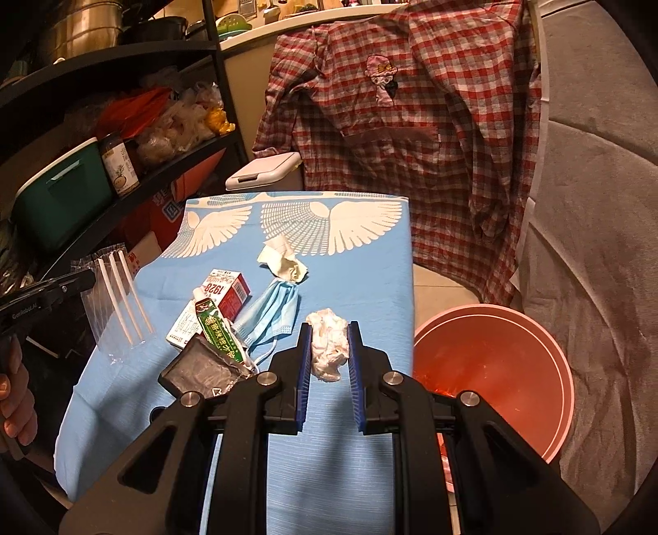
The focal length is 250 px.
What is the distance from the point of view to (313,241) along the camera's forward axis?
1.323 feet

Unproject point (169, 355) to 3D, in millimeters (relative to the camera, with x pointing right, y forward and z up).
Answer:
(-202, 260, -107)

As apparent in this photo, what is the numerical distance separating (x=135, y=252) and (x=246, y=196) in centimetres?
31.4

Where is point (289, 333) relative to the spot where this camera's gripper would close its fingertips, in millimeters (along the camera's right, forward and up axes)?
(-44, 134, -31)

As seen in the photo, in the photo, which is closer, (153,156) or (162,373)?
(162,373)

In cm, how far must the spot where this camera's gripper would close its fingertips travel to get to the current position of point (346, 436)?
10.4

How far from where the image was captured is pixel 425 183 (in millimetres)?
604

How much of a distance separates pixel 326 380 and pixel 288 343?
146 millimetres

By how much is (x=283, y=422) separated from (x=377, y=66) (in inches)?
28.46

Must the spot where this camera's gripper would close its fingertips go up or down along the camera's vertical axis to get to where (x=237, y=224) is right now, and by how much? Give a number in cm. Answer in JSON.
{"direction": "up", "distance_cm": 12.6}

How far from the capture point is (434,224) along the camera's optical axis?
0.678m

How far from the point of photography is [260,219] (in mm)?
474

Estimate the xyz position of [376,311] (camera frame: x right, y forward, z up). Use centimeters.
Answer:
(5.2, 26.7, -4.4)

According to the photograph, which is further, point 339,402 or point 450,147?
point 450,147

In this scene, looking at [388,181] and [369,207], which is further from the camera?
[388,181]

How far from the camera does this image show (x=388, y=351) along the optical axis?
225mm

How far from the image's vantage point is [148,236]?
0.533 meters

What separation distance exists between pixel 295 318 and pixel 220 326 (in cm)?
8.5

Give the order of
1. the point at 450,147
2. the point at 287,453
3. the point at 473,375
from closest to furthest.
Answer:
the point at 287,453 → the point at 473,375 → the point at 450,147

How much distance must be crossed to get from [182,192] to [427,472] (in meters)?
0.771

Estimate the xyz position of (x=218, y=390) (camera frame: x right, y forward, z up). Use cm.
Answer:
(-10.1, 19.6, -11.0)

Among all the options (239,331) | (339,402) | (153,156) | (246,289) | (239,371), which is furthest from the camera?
(153,156)

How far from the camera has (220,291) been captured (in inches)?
11.18

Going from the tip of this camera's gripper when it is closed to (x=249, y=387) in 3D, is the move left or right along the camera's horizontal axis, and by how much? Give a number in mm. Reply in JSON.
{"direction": "left", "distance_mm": 26}

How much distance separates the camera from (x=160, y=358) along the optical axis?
0.842 feet

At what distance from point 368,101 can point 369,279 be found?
0.557 meters

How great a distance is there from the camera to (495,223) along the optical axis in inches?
17.78
